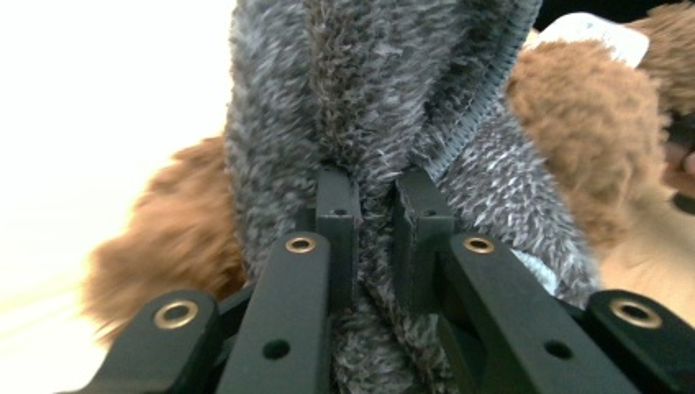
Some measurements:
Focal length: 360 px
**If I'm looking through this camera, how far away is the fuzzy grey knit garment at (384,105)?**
~0.095 m

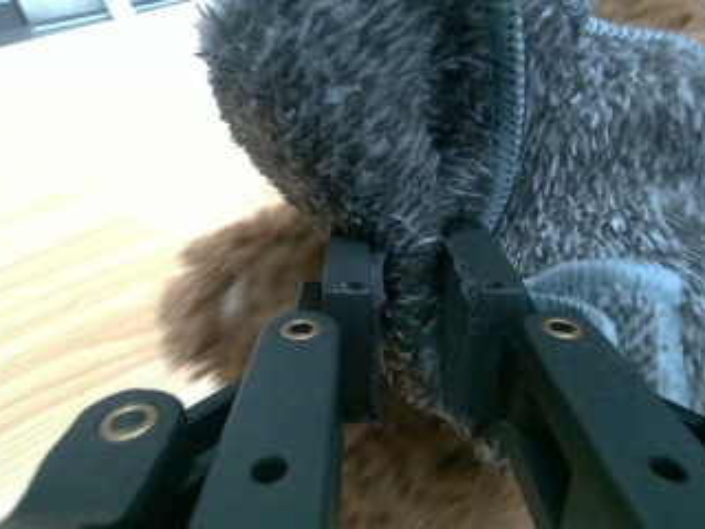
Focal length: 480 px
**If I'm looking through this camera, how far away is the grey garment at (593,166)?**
~0.135 m

